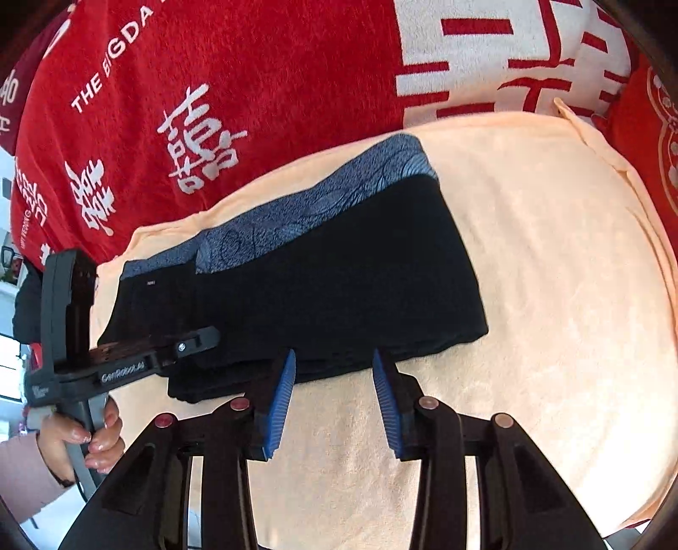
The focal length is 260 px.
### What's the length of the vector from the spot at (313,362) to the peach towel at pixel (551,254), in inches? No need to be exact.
Approximately 8 inches.

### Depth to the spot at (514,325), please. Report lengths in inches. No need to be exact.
Approximately 6 inches.

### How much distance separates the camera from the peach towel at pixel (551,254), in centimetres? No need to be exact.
Approximately 14 centimetres.

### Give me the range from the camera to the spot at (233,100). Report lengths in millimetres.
Approximately 223 millimetres.

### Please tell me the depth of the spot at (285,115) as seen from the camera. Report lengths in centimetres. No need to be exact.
Approximately 24 centimetres.

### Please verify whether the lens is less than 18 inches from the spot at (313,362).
Yes.

